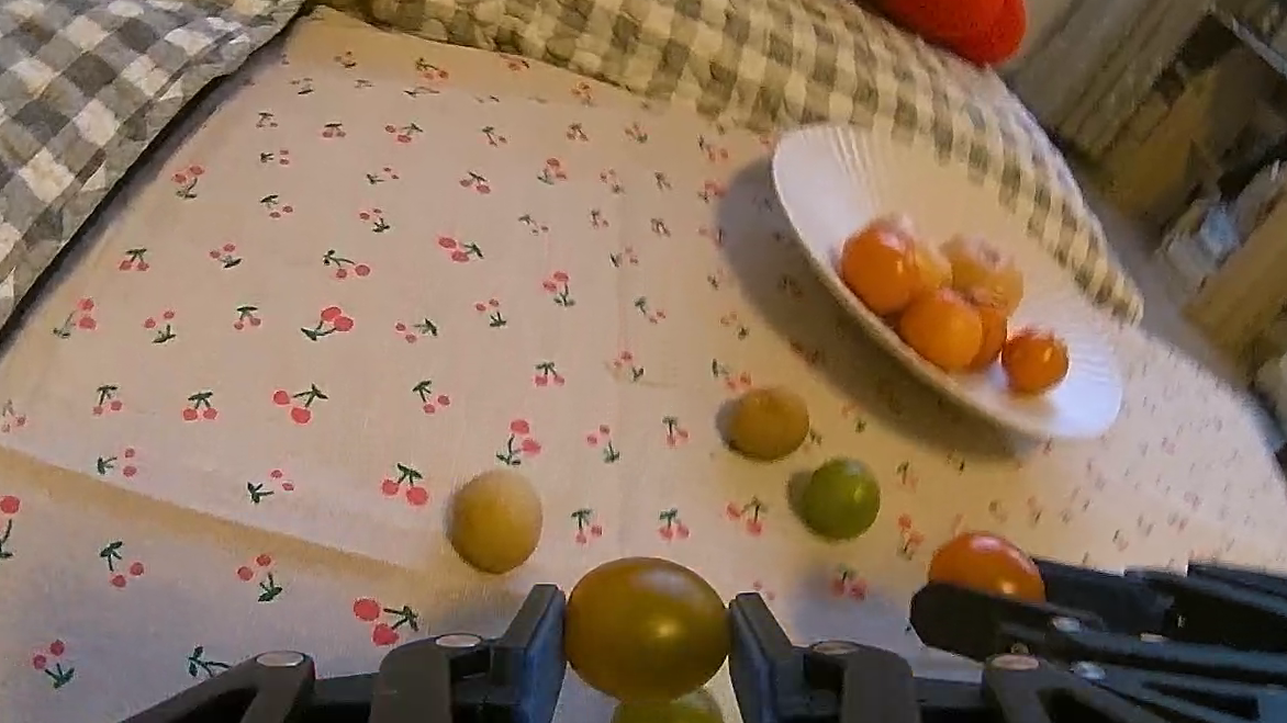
When a scanner sweeps this picture from top to bottom, does it reach the pale yellow fruit at (495, 509) earlier than the olive-green tomato at (648, 632)? Yes
Consider two claims. First: the pale yellow fruit at (495, 509) is farther from the lens than the olive-green tomato at (648, 632). Second: the olive-green tomato at (648, 632) is farther from the lens than the pale yellow fruit at (495, 509). Which one is wrong, the first claim or the second claim? The second claim
Rejecting the object shown higher in the frame, which of the olive-green tomato at (648, 632) or the pale yellow fruit at (495, 509) would be chosen? The olive-green tomato
If the pale yellow fruit at (495, 509) gets picked up only if it is not closer to the camera than the olive-green tomato at (648, 632), does the pale yellow fruit at (495, 509) get picked up? Yes
